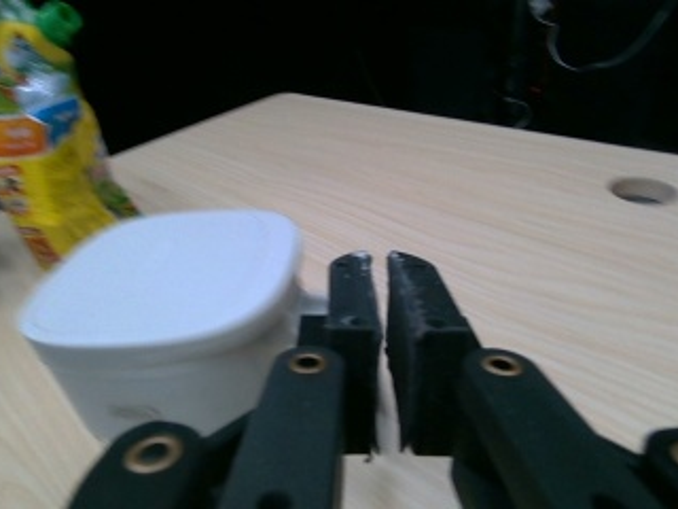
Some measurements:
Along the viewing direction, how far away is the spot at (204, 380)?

It's 5.4 in away.

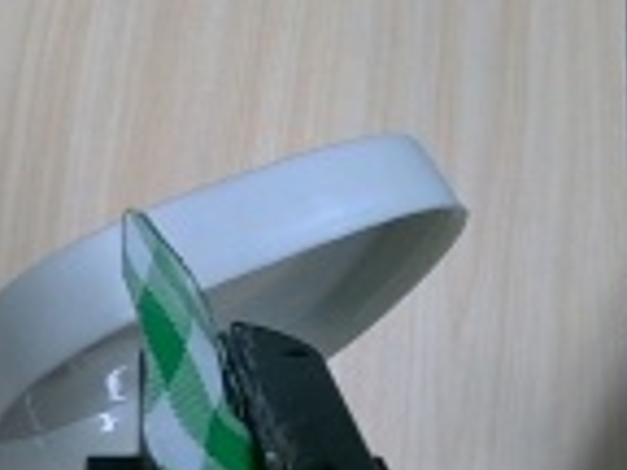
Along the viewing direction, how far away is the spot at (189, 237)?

It's 4.0 in away.

